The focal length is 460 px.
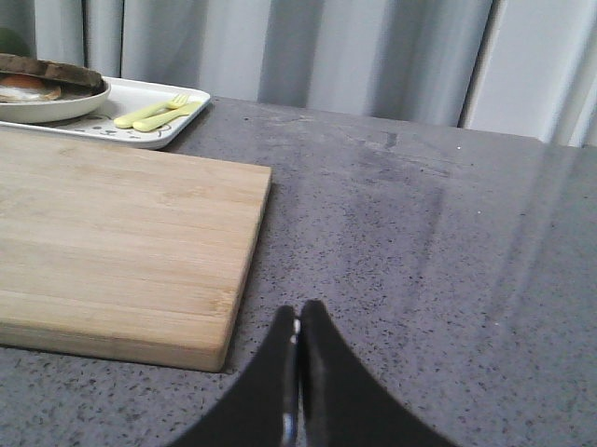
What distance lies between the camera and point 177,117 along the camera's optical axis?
0.576 metres

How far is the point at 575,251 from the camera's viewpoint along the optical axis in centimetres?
37.8

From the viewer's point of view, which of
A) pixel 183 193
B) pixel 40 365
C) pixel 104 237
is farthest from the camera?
pixel 183 193

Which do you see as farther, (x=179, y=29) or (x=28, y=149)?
(x=179, y=29)

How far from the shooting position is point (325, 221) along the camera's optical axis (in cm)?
37.2

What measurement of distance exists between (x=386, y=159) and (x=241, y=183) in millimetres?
228

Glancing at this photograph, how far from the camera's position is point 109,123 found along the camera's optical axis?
0.524 m

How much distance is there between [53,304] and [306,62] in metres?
0.600

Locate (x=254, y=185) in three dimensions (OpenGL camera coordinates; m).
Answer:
(-0.034, 0.022, -0.377)

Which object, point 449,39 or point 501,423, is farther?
point 449,39

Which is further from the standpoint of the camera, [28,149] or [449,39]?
[449,39]

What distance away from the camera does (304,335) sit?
0.314 feet

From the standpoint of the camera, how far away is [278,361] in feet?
0.281

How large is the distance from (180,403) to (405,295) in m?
0.153

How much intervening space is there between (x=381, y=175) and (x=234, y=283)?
28.4 centimetres

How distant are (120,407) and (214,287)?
0.242 feet

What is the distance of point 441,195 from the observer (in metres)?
0.459

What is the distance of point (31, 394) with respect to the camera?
0.191m

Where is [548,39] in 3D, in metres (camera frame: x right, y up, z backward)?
(0.367, 0.251, -0.671)

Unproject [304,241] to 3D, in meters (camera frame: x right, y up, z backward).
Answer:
(0.007, -0.021, -0.336)

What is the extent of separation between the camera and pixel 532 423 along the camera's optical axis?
0.689ft

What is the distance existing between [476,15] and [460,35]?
3.3 cm

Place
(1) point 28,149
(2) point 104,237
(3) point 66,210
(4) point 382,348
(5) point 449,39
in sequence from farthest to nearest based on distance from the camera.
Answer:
1. (5) point 449,39
2. (1) point 28,149
3. (3) point 66,210
4. (2) point 104,237
5. (4) point 382,348
